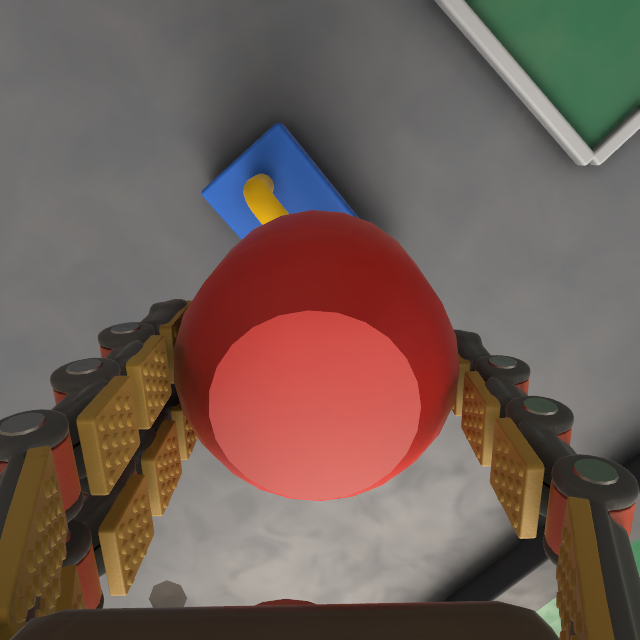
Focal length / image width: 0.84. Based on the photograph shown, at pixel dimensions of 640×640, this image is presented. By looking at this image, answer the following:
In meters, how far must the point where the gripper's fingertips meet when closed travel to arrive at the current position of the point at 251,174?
0.137

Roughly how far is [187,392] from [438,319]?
0.224ft

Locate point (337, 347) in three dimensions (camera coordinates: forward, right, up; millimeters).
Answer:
(128, 4, -6)

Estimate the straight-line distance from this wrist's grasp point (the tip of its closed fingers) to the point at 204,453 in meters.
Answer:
0.207

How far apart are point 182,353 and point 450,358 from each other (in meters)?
0.071

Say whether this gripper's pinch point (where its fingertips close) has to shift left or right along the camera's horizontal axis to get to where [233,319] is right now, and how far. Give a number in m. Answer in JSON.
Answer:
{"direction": "left", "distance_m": 0.020}

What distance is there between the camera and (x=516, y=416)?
0.411 feet

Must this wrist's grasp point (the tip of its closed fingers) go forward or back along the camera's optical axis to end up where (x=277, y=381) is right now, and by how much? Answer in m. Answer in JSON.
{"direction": "back", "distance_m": 0.037}

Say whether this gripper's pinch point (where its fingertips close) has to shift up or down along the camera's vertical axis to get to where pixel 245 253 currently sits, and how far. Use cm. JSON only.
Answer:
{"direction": "up", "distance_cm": 3.6}

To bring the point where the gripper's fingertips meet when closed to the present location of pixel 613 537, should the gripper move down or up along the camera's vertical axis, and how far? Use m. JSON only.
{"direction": "down", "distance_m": 0.017}

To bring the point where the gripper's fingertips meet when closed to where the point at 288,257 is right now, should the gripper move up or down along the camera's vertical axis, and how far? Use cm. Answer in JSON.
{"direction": "up", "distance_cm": 3.4}

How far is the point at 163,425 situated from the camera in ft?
0.501

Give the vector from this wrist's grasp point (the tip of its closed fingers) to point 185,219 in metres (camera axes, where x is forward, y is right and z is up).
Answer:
(0.133, -0.074, 0.074)

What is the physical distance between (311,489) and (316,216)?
3.19 inches

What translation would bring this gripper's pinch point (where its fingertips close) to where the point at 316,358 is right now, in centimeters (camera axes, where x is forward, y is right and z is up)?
(-3.9, 0.0, 1.0)

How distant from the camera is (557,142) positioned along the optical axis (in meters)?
0.281

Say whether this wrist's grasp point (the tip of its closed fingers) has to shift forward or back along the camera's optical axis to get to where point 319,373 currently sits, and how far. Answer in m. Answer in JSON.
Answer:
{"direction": "back", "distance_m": 0.038}

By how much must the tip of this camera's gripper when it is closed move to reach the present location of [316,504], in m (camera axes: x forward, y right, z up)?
(0.194, -0.002, -0.104)

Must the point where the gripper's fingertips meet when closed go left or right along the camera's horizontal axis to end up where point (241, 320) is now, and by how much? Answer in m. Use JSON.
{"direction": "left", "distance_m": 0.018}

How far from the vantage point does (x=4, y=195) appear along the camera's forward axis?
11.70 inches
